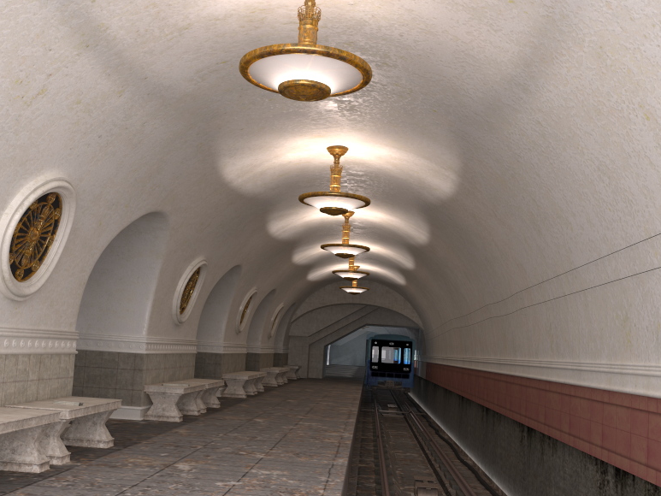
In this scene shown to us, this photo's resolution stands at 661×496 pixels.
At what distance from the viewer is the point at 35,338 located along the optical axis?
7410 mm

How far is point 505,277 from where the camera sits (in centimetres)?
1148

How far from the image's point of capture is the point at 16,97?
5.66 meters

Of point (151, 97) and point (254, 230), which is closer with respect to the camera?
point (151, 97)

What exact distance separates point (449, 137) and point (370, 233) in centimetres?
913

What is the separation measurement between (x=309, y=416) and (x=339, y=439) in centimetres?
324

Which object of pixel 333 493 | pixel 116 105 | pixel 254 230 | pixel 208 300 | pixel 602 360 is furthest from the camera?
pixel 208 300

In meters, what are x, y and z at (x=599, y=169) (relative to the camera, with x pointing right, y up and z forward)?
(2.19, 0.64, 6.28)

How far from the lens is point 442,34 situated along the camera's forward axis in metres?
6.37

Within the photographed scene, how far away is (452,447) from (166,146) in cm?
1233

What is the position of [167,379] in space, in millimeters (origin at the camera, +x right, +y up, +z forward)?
(-2702, -2171, 12399)

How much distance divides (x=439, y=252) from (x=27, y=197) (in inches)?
407

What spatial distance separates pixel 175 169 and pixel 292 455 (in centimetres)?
365

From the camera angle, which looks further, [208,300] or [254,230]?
[208,300]

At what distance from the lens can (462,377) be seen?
60.3 feet

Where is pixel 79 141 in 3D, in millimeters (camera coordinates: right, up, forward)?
(-2281, 965, 6864)

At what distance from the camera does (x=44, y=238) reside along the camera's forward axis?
24.4ft

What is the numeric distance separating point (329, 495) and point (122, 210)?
4.28 meters

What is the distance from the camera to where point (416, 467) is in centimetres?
1580

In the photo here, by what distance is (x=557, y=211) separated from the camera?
7.80 m

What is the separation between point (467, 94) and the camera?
24.0 feet

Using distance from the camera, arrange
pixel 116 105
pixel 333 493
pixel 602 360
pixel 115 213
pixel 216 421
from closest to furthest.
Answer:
pixel 333 493, pixel 116 105, pixel 602 360, pixel 115 213, pixel 216 421

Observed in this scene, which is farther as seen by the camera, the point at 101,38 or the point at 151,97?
the point at 151,97
